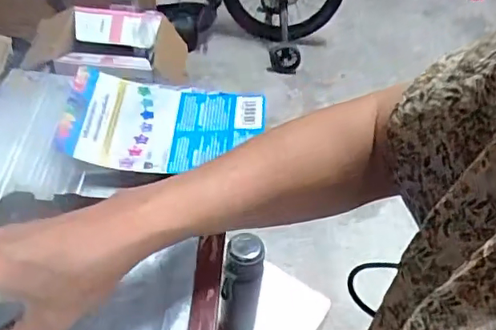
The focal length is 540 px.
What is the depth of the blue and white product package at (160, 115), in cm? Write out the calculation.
Endpoints: (66, 102), (262, 132)
Actual span ~ 18.2 cm
Span in the image = sqrt((262 - 66)**2 + (132 - 102)**2) = 198 px
Depth = focal length * actual span / span in the image = 540 * 18.2 / 198 = 49.6 cm
